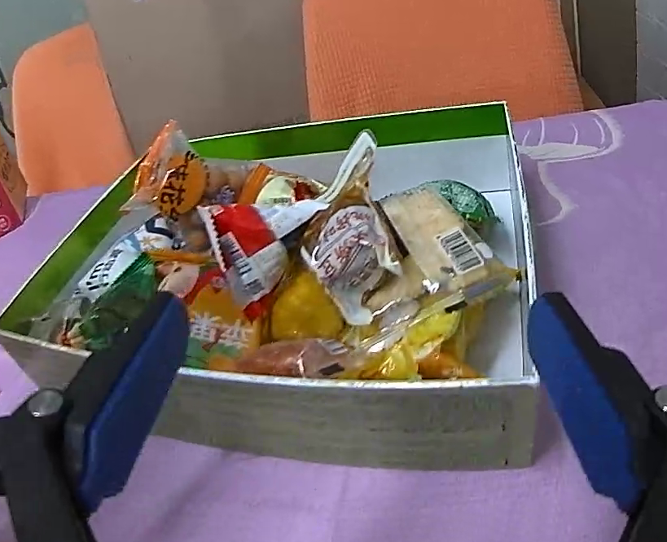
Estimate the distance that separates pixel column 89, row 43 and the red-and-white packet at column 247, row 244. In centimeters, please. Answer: 82.2 centimetres
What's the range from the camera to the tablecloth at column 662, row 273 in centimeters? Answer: 23.6 centimetres
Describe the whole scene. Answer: An open box with a green and white interior sits on a purple cloth, filled with assorted packaged snacks in colorful and clear wrappers. Two blue-padded gripper fingers reach in from the left and right edges of the view. Orange chairs stand in the background.
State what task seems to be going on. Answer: A gripper seems to be picking up or sorting packaged food items at an open box.
